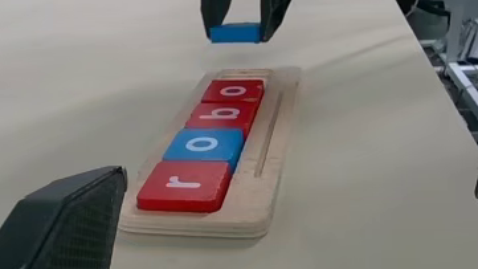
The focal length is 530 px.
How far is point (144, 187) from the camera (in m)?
0.195
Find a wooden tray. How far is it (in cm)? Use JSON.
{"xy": [245, 215], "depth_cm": 18.2}
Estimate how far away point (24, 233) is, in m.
0.068
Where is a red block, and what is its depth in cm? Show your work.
Position in the image: (178, 186)
Edge pixels: (142, 187), (228, 187)
Apparent size = 228 - 142 = 86 px
Physical size ≈ 3.2 cm
Depth = focal length × physical size / apparent size = 530 × 3.2 / 86 = 19.7 cm
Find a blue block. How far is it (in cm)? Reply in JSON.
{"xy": [195, 145], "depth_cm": 22.3}
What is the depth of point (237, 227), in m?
0.179
